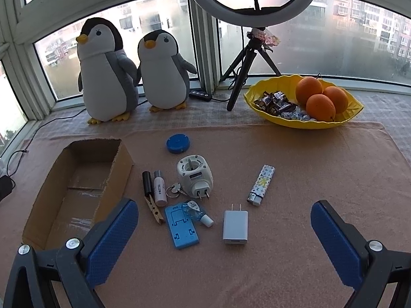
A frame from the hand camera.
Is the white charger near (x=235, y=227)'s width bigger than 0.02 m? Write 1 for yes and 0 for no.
1
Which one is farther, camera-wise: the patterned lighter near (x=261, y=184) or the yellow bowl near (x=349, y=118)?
the yellow bowl
